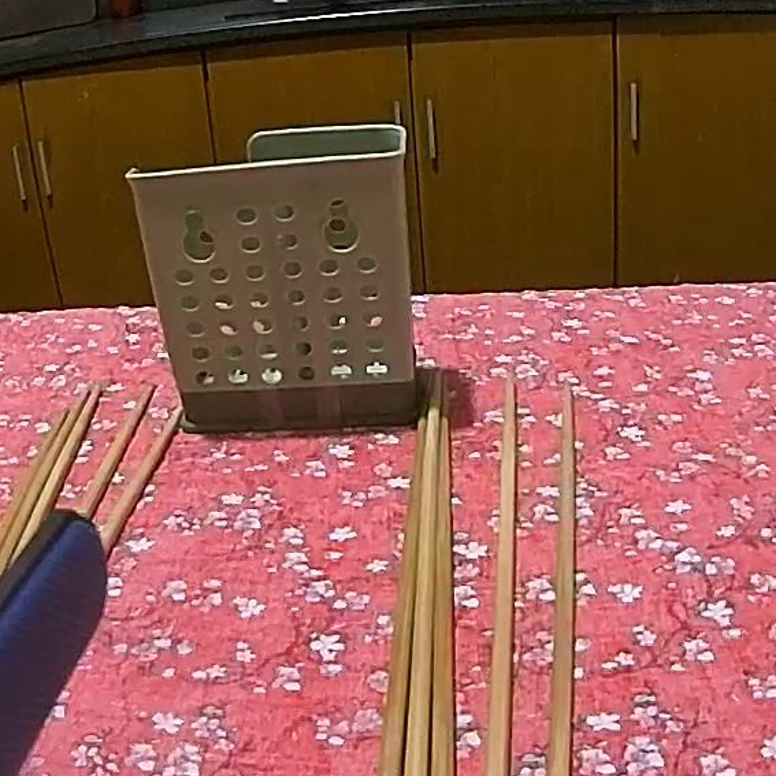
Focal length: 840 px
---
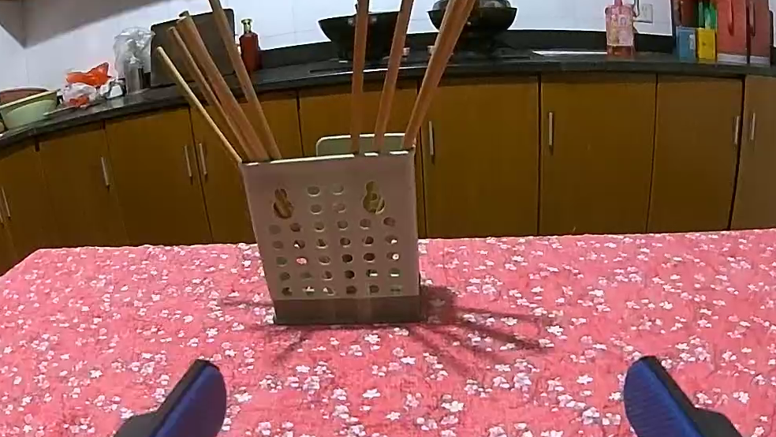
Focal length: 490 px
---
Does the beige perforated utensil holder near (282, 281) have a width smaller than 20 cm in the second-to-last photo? yes
